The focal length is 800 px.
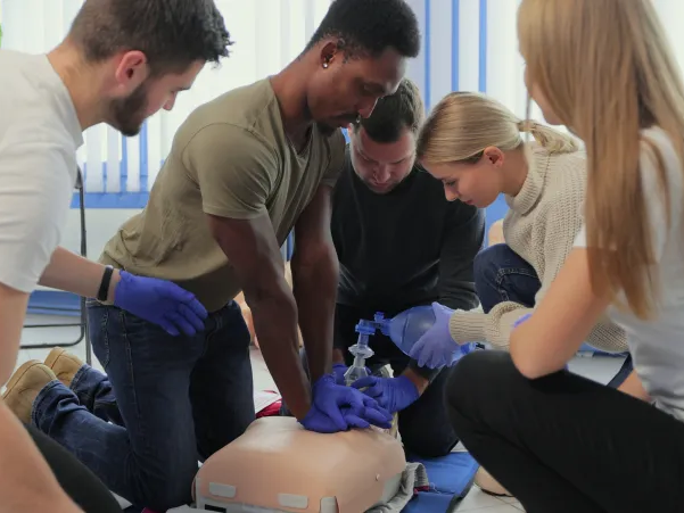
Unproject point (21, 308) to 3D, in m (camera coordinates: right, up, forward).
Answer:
(-0.30, -0.05, 0.74)

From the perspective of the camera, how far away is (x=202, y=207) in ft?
4.74

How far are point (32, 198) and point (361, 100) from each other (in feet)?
2.52

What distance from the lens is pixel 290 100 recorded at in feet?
4.63

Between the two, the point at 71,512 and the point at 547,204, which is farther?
the point at 547,204

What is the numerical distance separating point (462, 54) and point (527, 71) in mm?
2110

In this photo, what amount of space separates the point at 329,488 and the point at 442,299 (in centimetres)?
65

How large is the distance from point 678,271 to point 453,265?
3.09 ft

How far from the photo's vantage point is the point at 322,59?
1.39 metres

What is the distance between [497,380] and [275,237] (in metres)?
0.58

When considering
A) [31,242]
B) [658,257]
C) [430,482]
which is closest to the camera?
[31,242]

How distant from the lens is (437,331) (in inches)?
64.2

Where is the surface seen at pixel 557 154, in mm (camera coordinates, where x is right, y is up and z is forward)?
(405, 193, 1496)

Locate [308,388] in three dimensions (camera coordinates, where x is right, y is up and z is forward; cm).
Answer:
(-6, -24, 147)

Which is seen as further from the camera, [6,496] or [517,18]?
[517,18]

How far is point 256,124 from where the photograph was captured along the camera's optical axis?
4.44 ft

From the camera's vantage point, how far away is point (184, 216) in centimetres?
145

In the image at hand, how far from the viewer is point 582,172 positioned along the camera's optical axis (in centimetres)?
142

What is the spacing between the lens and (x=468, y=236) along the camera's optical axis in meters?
1.84

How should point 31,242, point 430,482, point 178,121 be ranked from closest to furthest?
1. point 31,242
2. point 430,482
3. point 178,121

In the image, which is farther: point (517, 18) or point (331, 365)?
point (331, 365)

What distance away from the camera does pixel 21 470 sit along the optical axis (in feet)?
2.42

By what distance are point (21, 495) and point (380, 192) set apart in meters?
1.24
